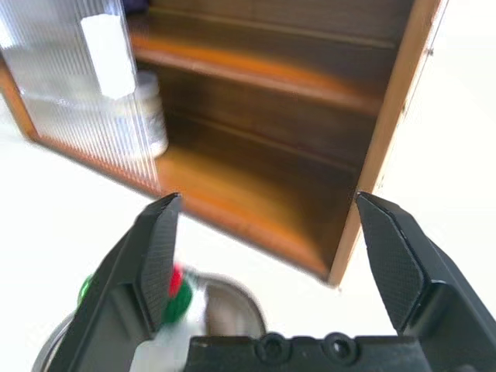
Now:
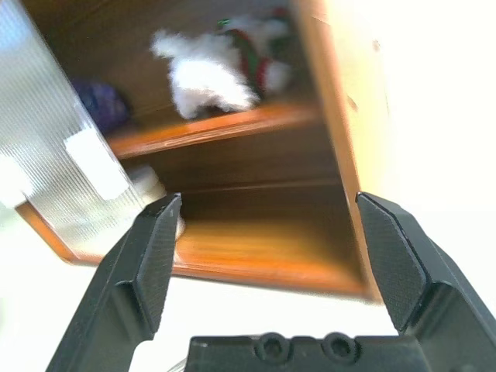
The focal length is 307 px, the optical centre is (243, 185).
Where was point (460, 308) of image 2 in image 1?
on the gripper
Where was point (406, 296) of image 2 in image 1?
on the gripper
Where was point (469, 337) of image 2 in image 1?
on the gripper
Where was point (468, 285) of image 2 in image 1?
on the gripper
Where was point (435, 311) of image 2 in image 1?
on the gripper
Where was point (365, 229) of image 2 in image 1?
on the gripper
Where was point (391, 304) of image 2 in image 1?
on the gripper
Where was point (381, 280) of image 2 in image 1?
on the gripper
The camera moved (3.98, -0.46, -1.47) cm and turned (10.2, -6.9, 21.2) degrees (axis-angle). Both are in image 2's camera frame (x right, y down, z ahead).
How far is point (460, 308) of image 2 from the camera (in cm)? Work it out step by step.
Match in image 1: it moves with the camera, so can't triangulate
Depth: about 6.6 cm
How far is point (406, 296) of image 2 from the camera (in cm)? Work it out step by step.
Match in image 1: it moves with the camera, so can't triangulate
Depth: about 7.8 cm
